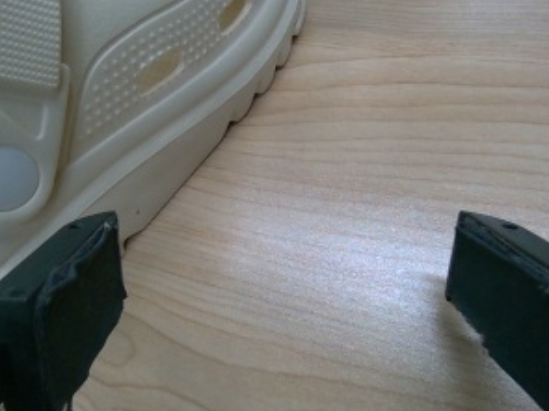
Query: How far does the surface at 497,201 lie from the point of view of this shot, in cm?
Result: 12.4 centimetres
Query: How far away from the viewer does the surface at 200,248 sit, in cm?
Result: 13.7 centimetres
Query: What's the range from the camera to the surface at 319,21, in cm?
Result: 17.5 centimetres
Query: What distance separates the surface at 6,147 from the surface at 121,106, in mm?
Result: 34 millimetres
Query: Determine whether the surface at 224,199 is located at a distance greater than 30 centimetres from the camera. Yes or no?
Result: no
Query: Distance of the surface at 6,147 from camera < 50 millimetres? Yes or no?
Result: no
